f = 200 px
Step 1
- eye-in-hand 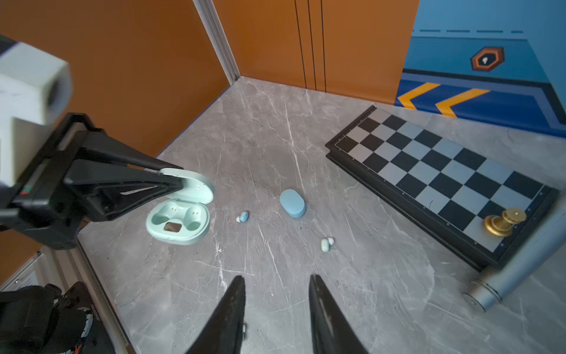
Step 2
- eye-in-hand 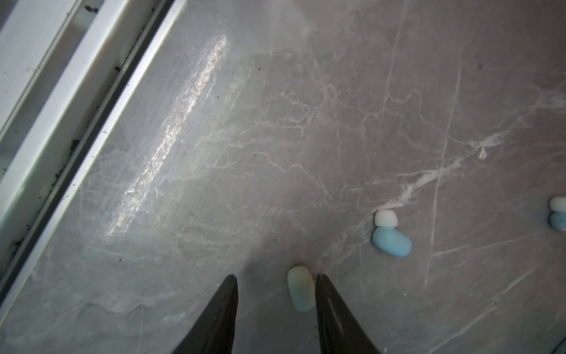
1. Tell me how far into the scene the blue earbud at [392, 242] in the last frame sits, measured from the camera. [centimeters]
The depth is 11.1 cm.
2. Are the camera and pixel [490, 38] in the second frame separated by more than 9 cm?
yes
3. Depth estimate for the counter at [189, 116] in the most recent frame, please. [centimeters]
Roughly 10.4 cm.
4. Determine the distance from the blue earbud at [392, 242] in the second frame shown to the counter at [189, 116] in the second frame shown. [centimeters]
I'd say 12.8 cm.
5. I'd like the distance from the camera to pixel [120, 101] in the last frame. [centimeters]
The camera is 10.1 cm from pixel [120, 101] in the last frame.
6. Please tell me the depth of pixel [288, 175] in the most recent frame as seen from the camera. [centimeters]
Depth: 11.3 cm.
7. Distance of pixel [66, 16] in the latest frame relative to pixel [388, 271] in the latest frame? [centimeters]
Estimated: 21.8 cm.
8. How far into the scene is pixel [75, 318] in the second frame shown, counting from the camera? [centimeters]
Around 10.2 cm.
